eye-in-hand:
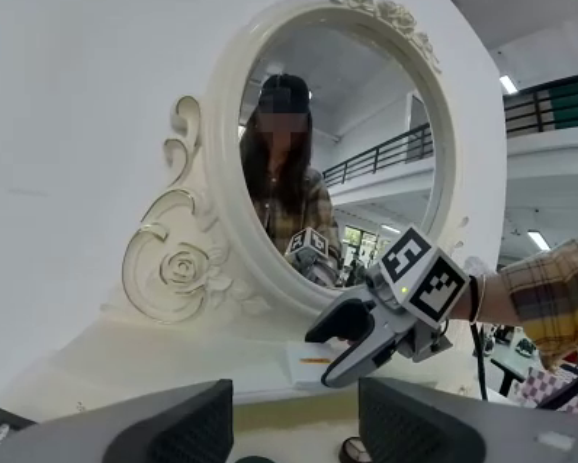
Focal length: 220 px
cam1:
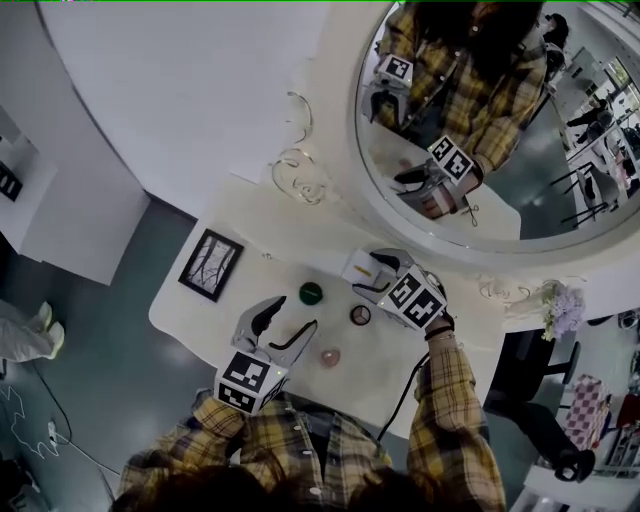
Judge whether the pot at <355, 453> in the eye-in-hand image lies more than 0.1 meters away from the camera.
Yes.
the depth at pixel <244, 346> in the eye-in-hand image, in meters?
0.284 meters.
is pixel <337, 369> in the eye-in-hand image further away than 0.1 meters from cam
Yes.
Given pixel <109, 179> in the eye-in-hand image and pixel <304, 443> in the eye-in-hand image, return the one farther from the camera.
Pixel <109, 179> in the eye-in-hand image.
